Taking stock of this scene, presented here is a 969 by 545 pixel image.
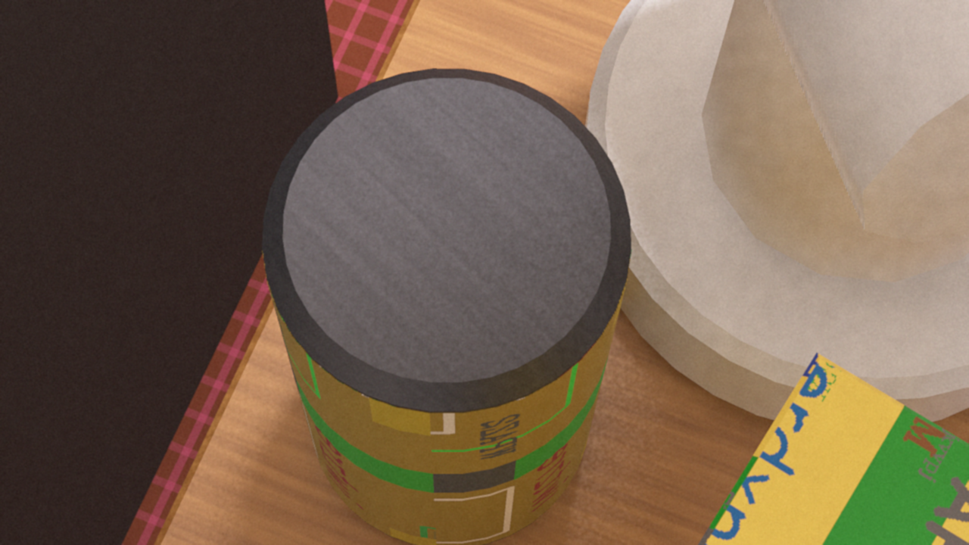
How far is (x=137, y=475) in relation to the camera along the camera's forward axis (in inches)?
47.50

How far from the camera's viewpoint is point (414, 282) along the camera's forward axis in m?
0.32

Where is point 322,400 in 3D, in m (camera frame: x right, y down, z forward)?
(-0.030, 0.024, 0.346)

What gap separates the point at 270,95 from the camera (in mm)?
1174

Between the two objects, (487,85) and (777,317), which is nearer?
(487,85)

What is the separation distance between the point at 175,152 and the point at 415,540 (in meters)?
0.64

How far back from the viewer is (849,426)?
0.24 meters

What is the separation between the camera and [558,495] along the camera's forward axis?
16.76 inches

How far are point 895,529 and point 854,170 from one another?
75 mm

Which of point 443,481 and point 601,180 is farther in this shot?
point 443,481

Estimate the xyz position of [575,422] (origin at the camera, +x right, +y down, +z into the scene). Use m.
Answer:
(0.018, 0.030, 0.370)

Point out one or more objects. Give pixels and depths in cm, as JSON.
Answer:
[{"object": "can", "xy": [447, 298], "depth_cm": 32.2}]

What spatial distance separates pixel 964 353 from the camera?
41.1 centimetres

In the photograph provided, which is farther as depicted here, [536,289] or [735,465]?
[735,465]

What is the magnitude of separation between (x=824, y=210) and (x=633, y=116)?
60mm

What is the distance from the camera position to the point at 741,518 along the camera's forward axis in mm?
240

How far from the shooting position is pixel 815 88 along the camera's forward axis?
303 mm

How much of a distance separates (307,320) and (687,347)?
130 mm
